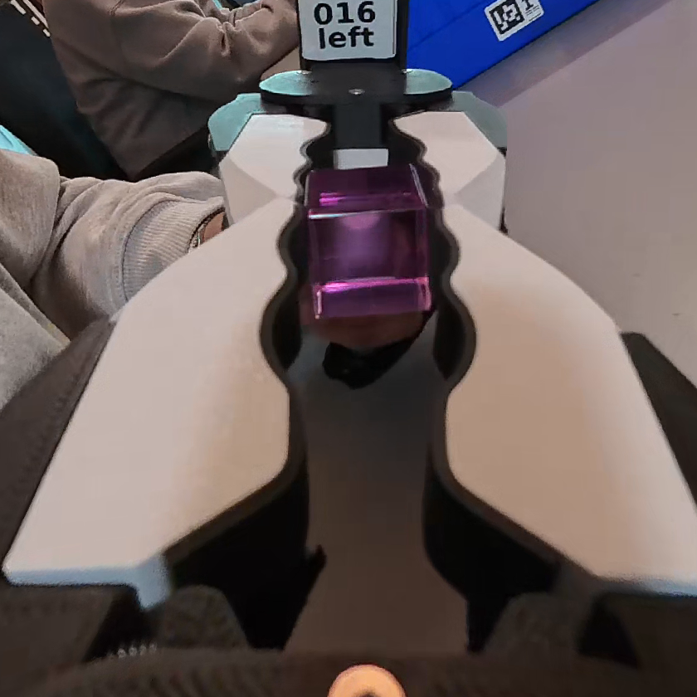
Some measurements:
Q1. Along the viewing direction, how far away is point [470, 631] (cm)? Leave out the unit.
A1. 20.0

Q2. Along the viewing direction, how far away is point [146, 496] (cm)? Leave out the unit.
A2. 7.4

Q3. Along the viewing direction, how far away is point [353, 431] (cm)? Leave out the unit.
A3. 29.1

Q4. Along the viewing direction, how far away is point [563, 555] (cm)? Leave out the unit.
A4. 6.9

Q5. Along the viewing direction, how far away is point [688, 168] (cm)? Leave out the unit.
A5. 28.6

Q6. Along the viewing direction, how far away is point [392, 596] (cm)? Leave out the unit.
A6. 22.4

